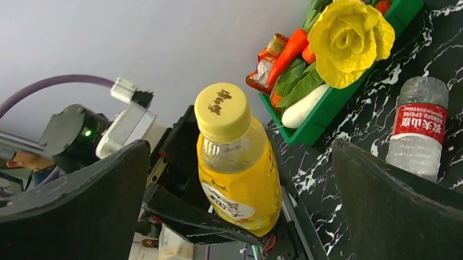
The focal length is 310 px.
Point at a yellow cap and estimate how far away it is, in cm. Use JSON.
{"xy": [222, 110], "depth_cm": 17.3}
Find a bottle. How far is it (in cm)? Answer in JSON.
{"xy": [421, 110], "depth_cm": 41.9}
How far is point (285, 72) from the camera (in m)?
0.717
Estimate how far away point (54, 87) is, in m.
0.742
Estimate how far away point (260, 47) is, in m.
0.789
